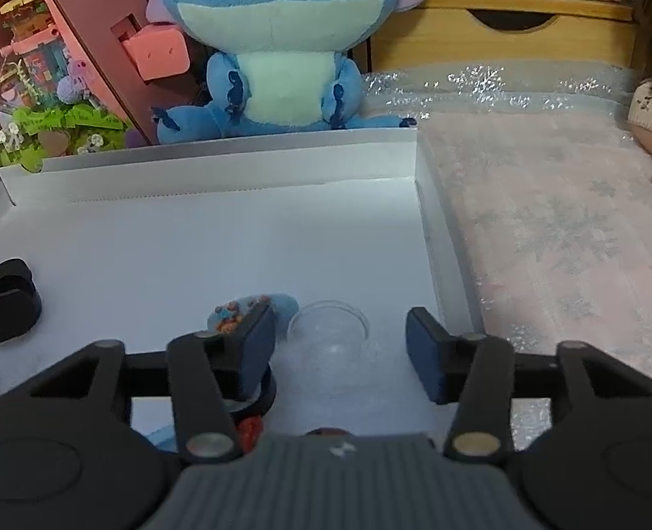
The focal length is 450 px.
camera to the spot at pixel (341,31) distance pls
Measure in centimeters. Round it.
24 cm or so.

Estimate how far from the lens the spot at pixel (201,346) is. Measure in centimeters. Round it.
The spot at pixel (201,346) sits about 9 cm away.

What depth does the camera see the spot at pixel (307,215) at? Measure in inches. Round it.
Its depth is about 10 in.

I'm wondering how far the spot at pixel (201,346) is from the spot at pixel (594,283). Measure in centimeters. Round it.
About 18 cm, straight-line.

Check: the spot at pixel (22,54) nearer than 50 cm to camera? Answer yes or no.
Yes

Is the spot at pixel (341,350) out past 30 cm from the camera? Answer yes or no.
No

